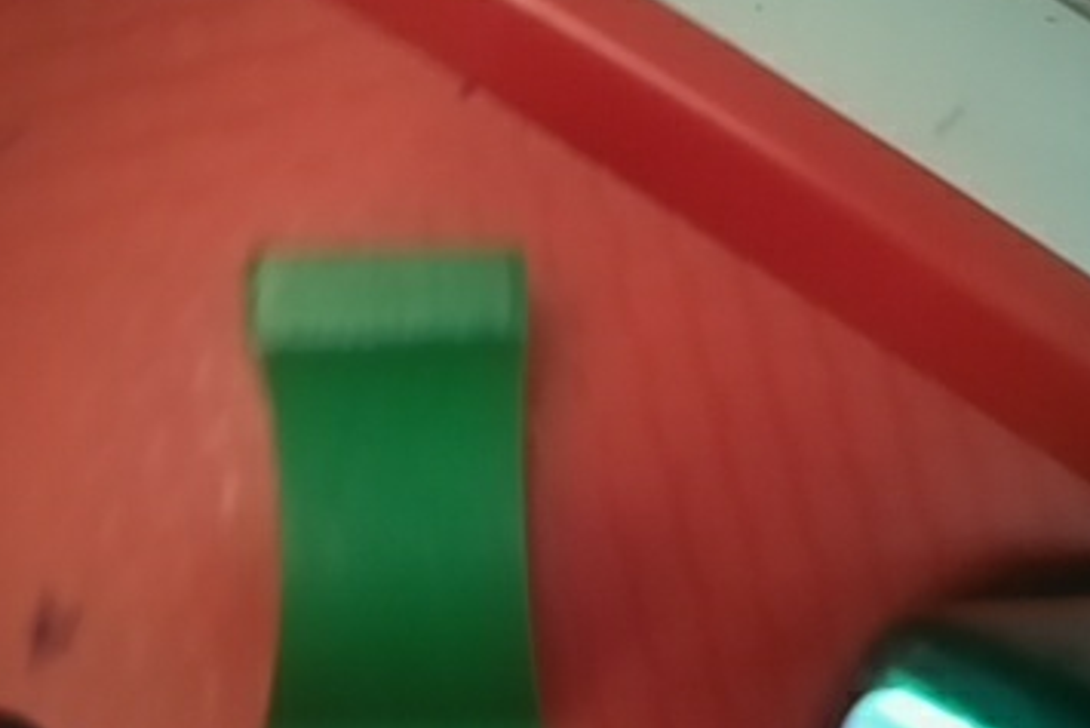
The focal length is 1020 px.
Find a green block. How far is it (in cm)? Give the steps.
Location: (403, 554)
Edges: (280, 550), (525, 543)
Size in pixels = √((525 - 280)² + (550 - 543)²) = 245 px
Actual size ≈ 3.1 cm
Depth = focal length · actual size / size in pixels = 1020 · 3.1 / 245 = 12.9 cm
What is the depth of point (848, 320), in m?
0.14
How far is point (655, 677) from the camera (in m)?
0.14
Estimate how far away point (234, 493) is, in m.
0.14
